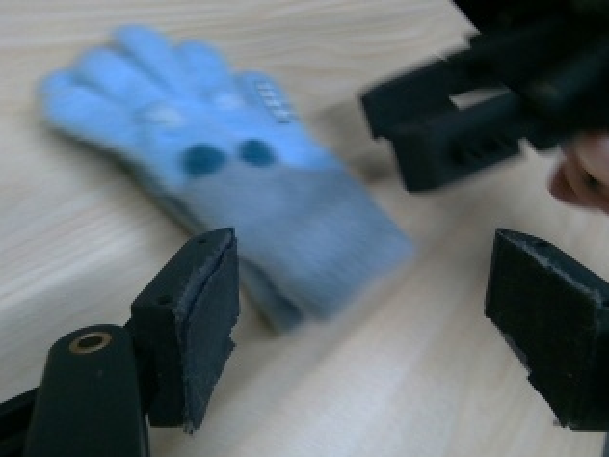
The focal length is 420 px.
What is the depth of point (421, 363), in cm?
17.5
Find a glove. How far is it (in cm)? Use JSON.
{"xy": [238, 182], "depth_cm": 14.5}
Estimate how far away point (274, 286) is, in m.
0.142
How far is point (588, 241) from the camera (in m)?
0.307
